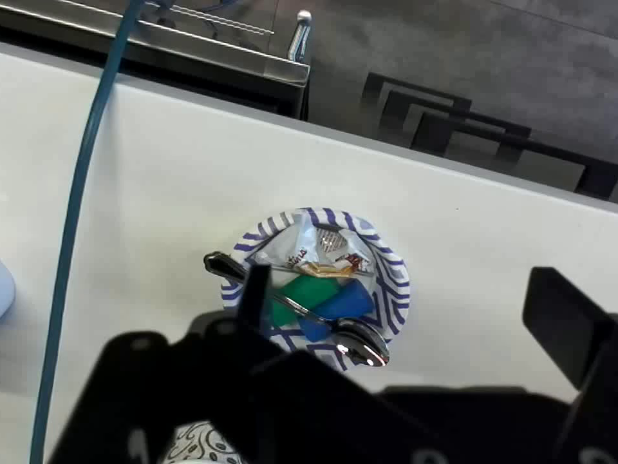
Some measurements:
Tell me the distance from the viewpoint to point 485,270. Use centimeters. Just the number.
40.4
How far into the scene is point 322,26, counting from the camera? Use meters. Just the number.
1.105
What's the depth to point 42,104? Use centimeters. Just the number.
35.0
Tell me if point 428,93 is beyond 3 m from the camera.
No.
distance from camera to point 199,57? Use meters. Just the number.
0.387
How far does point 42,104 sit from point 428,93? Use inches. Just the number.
38.1
